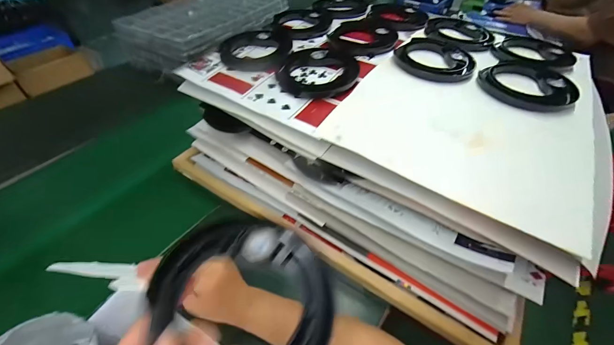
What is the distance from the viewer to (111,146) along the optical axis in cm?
62.4

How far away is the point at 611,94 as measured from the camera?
1005 millimetres

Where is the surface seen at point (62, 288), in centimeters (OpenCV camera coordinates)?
(-60.0, 28.5, 67.9)

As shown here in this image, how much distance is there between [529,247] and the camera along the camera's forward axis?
0.927ft

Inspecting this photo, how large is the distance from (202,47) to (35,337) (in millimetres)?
671

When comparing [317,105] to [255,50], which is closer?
[317,105]

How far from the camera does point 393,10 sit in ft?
2.039

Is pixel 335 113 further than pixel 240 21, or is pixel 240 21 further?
pixel 240 21

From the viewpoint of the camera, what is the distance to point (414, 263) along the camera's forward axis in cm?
36.4

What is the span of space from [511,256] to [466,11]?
50.13 inches

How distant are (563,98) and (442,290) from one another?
1.035 feet

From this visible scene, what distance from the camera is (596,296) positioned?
1.199 metres

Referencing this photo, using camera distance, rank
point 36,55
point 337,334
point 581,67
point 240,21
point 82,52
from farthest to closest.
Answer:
point 82,52 → point 36,55 → point 240,21 → point 581,67 → point 337,334

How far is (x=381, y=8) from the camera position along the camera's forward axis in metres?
0.627

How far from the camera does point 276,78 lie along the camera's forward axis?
440 millimetres

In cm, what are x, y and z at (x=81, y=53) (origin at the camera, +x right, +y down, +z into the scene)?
(-159.6, -84.7, 196.4)

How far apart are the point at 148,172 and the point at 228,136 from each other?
32.8 cm

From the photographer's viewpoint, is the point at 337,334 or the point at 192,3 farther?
the point at 192,3

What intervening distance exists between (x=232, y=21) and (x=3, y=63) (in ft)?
5.565

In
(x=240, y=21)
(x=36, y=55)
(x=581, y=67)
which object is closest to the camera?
(x=581, y=67)

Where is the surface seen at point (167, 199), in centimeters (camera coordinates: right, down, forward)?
(-35.9, 7.1, 71.1)

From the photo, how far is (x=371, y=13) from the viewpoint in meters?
0.615

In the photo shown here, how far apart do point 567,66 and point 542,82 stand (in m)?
0.115
